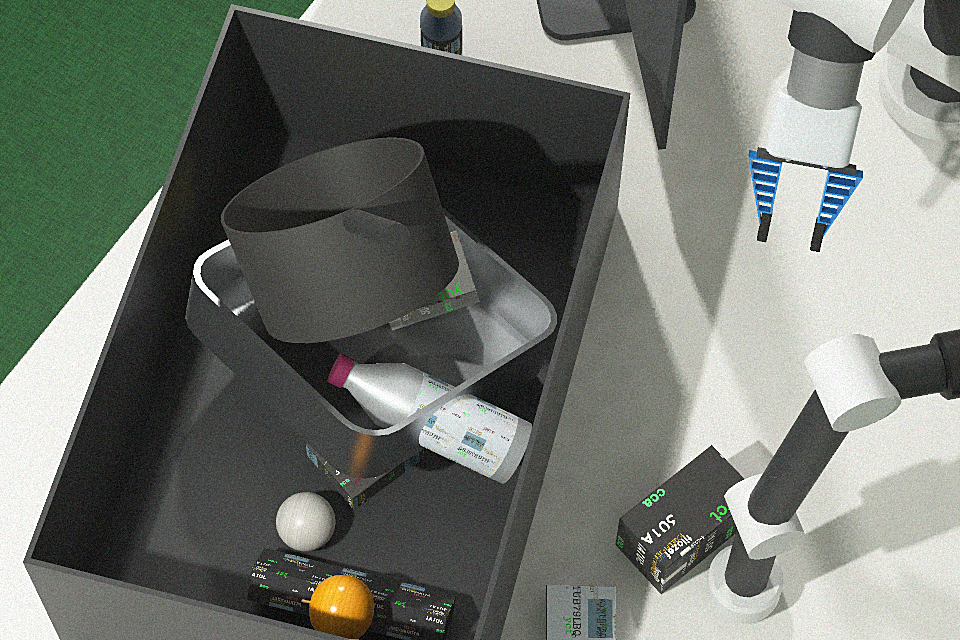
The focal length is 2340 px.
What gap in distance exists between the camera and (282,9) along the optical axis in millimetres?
3490

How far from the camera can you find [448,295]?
7.447ft

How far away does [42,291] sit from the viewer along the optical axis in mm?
3275

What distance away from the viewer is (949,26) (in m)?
2.303

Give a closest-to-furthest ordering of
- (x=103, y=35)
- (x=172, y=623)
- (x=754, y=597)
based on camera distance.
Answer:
(x=172, y=623) < (x=754, y=597) < (x=103, y=35)

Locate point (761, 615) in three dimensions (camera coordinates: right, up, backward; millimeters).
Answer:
(267, -280, -2215)

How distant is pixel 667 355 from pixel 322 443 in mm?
395

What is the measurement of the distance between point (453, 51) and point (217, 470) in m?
0.518

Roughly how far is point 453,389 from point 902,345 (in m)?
0.489

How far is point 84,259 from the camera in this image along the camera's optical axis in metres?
3.299

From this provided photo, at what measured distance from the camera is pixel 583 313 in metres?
2.306

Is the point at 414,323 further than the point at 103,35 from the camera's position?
No

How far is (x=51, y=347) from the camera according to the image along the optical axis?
2.360m

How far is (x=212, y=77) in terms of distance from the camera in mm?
2257

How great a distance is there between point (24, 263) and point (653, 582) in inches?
53.96

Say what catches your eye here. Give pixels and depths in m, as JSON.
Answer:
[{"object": "bottle", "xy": [441, 26], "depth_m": 2.428}]

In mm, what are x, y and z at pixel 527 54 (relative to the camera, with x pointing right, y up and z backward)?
(51, 286, -2520)
